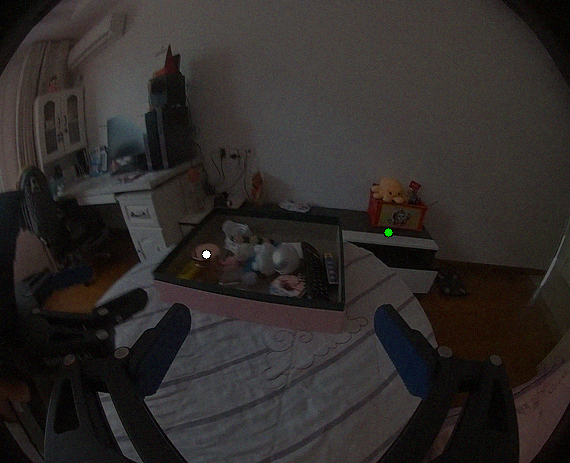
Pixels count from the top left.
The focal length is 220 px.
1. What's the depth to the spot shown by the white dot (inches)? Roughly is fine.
13
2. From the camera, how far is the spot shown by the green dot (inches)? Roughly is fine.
44
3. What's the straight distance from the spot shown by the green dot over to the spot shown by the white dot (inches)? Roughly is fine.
42
